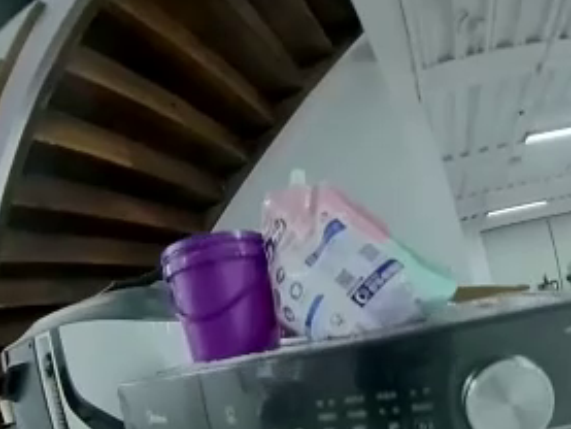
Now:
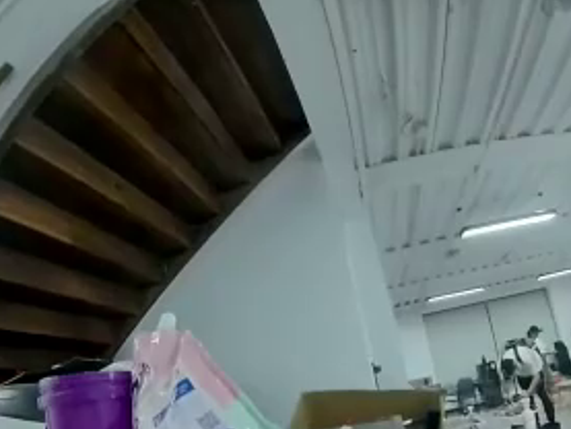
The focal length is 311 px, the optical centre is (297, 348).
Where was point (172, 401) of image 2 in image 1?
[324, 241]
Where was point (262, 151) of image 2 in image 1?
[314, 55]
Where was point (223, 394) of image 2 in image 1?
[375, 232]
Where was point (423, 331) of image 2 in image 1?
[482, 248]
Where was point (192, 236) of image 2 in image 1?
[249, 150]
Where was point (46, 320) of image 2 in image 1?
[112, 250]
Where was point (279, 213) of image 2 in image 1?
[337, 118]
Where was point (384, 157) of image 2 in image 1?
[441, 56]
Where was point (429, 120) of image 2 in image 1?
[486, 17]
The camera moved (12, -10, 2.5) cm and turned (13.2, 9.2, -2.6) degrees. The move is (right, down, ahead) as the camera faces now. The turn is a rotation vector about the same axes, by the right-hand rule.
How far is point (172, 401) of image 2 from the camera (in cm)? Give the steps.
In image 1: (324, 241)
Lens distortion: too large to triangulate
Depth ~ 33.6 cm
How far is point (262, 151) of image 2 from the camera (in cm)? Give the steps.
In image 1: (314, 55)
Lens distortion: too large to triangulate
Depth ~ 173.4 cm
